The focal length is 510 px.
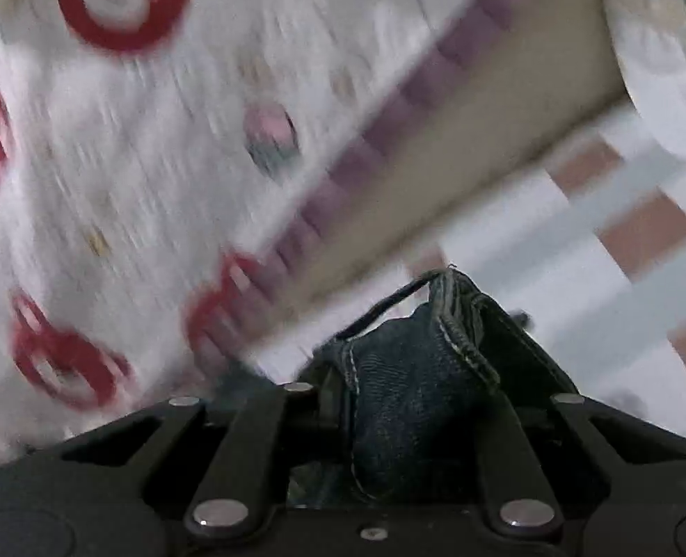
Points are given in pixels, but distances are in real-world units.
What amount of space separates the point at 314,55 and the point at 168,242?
0.913ft

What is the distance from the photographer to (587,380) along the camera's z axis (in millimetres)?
292

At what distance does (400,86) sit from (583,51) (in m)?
0.190

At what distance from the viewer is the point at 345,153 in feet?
1.676

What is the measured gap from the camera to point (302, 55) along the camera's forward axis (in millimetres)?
459

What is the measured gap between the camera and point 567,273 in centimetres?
36.7

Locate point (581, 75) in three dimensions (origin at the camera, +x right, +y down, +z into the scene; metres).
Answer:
(0.238, -0.202, 0.448)

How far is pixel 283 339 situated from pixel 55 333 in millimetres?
363

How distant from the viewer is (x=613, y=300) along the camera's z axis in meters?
0.317

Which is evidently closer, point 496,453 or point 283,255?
point 496,453

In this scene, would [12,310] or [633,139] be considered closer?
[633,139]

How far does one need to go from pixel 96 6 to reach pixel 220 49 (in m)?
0.160

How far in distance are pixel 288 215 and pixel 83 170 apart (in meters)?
0.256

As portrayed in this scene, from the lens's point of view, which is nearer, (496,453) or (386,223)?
(496,453)

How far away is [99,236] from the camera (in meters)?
0.591

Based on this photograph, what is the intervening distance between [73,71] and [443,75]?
406 mm

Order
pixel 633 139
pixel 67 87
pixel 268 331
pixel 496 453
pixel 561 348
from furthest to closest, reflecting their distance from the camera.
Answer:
pixel 268 331 → pixel 67 87 → pixel 633 139 → pixel 561 348 → pixel 496 453

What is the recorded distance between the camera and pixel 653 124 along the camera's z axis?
0.381 m

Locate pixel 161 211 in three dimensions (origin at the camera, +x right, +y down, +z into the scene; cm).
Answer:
(-21.0, -7.4, 56.5)

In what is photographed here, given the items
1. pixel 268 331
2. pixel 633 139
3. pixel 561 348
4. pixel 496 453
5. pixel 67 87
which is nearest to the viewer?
pixel 496 453

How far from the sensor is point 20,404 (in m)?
0.790

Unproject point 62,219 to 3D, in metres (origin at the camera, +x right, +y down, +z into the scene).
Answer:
(-0.358, -0.069, 0.581)

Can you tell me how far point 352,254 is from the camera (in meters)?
0.584
